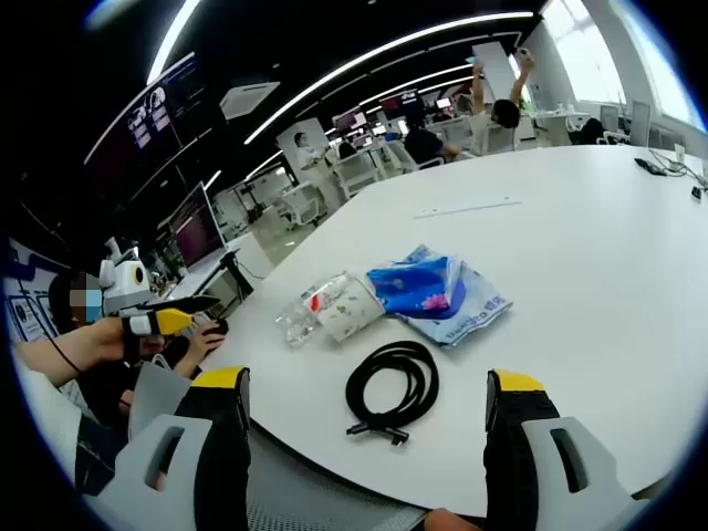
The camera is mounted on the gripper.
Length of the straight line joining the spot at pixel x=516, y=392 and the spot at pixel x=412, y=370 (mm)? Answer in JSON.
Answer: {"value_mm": 190}
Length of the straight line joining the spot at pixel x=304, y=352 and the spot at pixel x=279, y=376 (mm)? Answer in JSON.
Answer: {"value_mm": 60}
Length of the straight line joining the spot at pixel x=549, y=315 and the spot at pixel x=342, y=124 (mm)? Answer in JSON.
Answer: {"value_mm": 3936}
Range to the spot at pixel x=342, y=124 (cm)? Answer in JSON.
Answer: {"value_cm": 326.0}
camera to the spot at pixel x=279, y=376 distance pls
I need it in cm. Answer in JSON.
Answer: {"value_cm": 32.8}
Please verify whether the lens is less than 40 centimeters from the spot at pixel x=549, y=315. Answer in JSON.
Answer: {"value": true}
